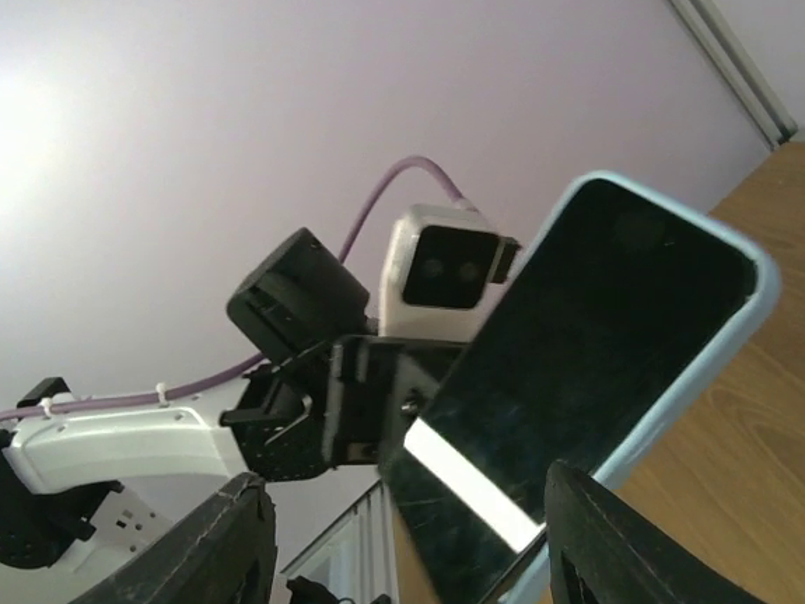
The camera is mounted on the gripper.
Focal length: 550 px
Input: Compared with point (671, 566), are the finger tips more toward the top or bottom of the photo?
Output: Top
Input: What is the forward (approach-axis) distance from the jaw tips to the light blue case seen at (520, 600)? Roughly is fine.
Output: 5 centimeters
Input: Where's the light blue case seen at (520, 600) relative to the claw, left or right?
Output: Right
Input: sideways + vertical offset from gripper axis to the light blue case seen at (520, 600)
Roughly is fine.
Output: Right by 4 centimeters, down by 9 centimeters
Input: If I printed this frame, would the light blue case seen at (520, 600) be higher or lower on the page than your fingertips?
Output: Lower
